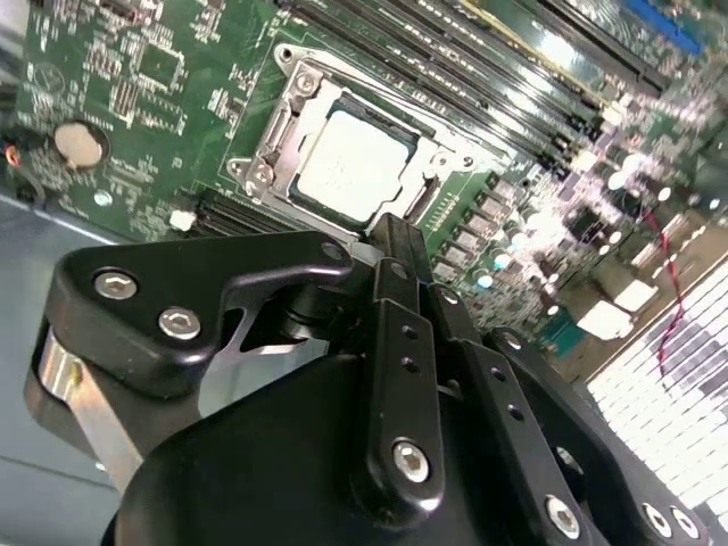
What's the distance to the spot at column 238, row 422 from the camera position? 64 mm
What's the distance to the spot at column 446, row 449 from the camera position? 77 mm
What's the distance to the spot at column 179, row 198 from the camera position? 205 mm
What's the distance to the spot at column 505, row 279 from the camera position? 249 mm
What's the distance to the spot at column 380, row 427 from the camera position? 65 mm
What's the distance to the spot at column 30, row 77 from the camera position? 192 mm
